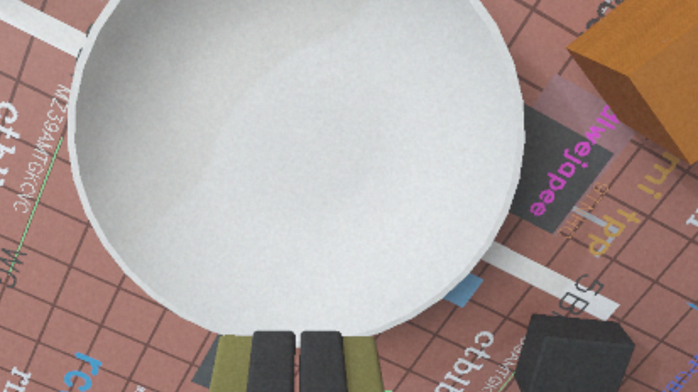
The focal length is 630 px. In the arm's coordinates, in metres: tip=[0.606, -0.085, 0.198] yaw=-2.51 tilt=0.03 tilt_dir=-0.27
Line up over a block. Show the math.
Block: pixel (688, 49)
Going straight down, the gripper lands at: (305, 126)
Offset right in the image ≈ 0.134 m
Offset up in the image ≈ 0.046 m
Image right, in the arm's axes = (cos(yaw), sin(yaw)) = (cos(-2.51), sin(-2.51)) = (-0.807, -0.590)
Image up, in the arm's axes = (-sin(yaw), cos(yaw)) = (0.590, -0.807)
Move = offset right × image right + offset up × image up = 0.134 × (-0.807, -0.590) + 0.046 × (0.590, -0.807) = (-0.081, -0.116) m
Target = tip + move = (0.606, -0.085) + (-0.081, -0.116) = (0.525, -0.201) m
Distance to move = √((-0.081)² + (-0.116)²) = 0.141 m
Lined up to begin with (within 0.02 m)? 0.141 ≥ 0.02, so no
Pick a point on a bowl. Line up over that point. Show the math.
Bowl: pixel (296, 125)
Going straight down, the gripper lands at: (305, 126)
Offset right in the image ≈ -0.005 m
Offset up in the image ≈ 0.000 m
Image right, in the arm's axes = (cos(yaw), sin(yaw)) = (cos(-2.51), sin(-2.51)) = (-0.807, -0.590)
Image up, in the arm's axes = (-sin(yaw), cos(yaw)) = (0.590, -0.807)
Move = offset right × image right + offset up × image up = -0.005 × (-0.807, -0.590) + 0.000 × (0.590, -0.807) = (0.004, 0.003) m
Target = tip + move = (0.606, -0.085) + (0.004, 0.003) = (0.610, -0.082) m
Distance to move = √(0.004² + 0.003²) = 0.005 m
Lined up to begin with (within 0.02 m)? 0.005 < 0.02, so yes
